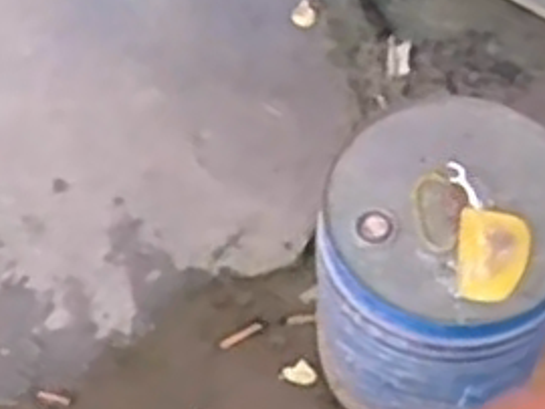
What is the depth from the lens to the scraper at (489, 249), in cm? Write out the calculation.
Opposite edges: (493, 209), (493, 303)
Physical size across the line of sight ≈ 9.2 cm
Size in pixels = 303 − 209 = 94 px
Focal length ≈ 1190 px
Depth = focal length × physical size / size in pixels = 1190 × 9.2 / 94 = 116.5 cm
